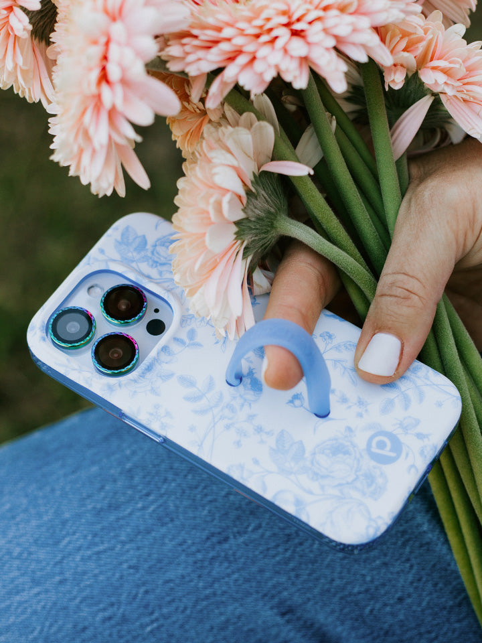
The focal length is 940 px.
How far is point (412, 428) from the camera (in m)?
0.34
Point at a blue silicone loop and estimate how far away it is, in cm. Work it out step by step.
Pixel: (296, 347)
Endpoints: (244, 333), (330, 385)
Size in the image = sqrt((330 - 244)^2 + (385 - 333)^2) = 100 px
Physical size ≈ 3.4 cm
Depth = focal length * physical size / size in the image = 940 * 3.4 / 100 = 32.0 cm
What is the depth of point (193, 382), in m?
0.36
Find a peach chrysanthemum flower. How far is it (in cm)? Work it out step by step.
Pixel: (222, 221)
Endpoints: (218, 333), (242, 114)
Size in the image = sqrt((242 - 218)^2 + (333 - 114)^2) = 220 px
Physical size ≈ 7.3 cm
Depth = focal length * physical size / size in the image = 940 * 7.3 / 220 = 31.2 cm
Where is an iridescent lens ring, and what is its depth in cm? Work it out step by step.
Pixel: (115, 353)
Endpoints: (92, 359), (138, 349)
Size in the image = sqrt((138 - 92)^2 + (359 - 349)^2) = 47 px
Physical size ≈ 1.8 cm
Depth = focal length * physical size / size in the image = 940 * 1.8 / 47 = 36.0 cm
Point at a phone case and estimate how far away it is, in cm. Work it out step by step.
Pixel: (255, 417)
Endpoints: (54, 293), (416, 487)
Size in the image = sqrt((416 - 54)^2 + (487 - 293)^2) = 411 px
Physical size ≈ 15.2 cm
Depth = focal length * physical size / size in the image = 940 * 15.2 / 411 = 34.8 cm
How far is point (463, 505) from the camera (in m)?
0.35
